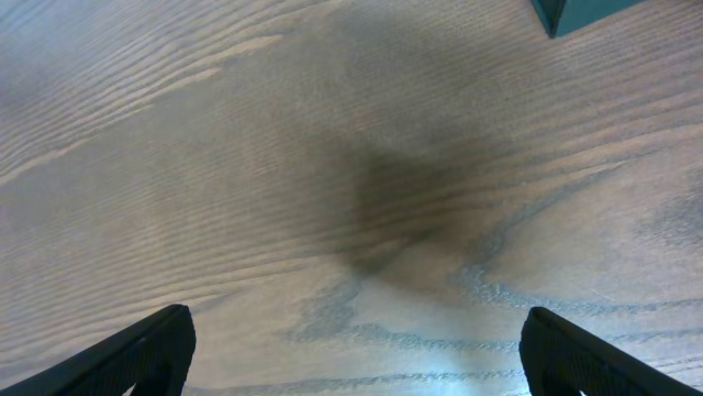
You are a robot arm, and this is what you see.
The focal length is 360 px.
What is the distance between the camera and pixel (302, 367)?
The camera is 231 mm from pixel (302, 367).
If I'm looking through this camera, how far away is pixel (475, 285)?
Maybe 207 mm.
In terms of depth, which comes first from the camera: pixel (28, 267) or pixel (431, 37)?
The nearer one is pixel (431, 37).
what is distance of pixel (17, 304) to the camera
Close to 326 mm.
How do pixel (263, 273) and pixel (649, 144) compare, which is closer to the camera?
Going with pixel (649, 144).
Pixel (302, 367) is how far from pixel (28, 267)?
The distance is about 293 mm.
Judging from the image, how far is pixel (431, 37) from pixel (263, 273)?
approx 199 mm
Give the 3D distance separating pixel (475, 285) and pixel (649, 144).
121 mm or so.
